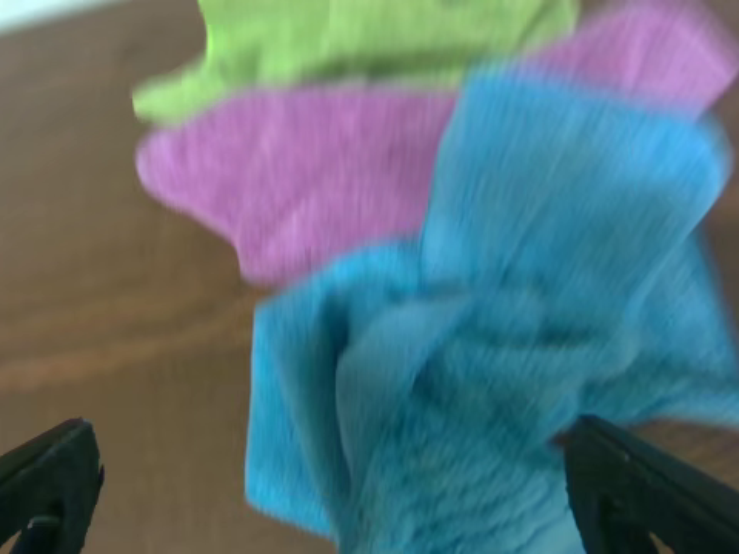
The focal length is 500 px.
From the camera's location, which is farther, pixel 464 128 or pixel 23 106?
pixel 23 106

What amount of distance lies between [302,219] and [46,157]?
213 millimetres

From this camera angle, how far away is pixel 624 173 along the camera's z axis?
17.4cm

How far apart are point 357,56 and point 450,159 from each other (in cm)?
12.0

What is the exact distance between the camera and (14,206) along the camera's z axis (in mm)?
285

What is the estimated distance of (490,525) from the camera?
172 millimetres

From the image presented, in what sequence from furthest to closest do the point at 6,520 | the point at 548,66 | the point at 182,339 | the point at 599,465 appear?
1. the point at 182,339
2. the point at 548,66
3. the point at 599,465
4. the point at 6,520

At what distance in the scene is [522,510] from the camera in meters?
0.17

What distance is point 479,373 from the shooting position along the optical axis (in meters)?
0.17

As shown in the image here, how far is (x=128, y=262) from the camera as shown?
255 millimetres

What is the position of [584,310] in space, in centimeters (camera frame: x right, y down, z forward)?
(7.5, 1.2, 18.3)

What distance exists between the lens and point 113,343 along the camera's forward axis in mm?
231

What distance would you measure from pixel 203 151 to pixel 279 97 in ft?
0.17

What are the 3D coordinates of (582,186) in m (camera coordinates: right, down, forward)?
(0.071, -0.030, 0.175)

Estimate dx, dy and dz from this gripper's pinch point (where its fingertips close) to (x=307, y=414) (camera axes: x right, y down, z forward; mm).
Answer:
(-13, 13, 76)

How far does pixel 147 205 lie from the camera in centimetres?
27.4

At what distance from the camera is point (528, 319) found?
0.591 ft

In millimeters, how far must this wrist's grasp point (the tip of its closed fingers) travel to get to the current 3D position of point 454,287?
99

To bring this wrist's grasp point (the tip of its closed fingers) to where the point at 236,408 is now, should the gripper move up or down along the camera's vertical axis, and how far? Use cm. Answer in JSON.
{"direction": "down", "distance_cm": 2.2}

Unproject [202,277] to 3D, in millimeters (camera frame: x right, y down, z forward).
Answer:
(-84, 0, 246)

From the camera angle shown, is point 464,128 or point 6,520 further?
point 464,128

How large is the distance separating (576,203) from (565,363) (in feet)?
0.18

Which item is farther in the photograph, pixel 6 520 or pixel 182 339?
pixel 182 339

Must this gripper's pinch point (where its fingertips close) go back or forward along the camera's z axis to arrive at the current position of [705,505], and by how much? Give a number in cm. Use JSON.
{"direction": "back", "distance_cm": 2.7}

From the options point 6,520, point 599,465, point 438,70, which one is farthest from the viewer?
point 438,70

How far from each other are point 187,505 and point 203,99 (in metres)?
0.20

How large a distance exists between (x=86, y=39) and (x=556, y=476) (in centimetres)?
43.0
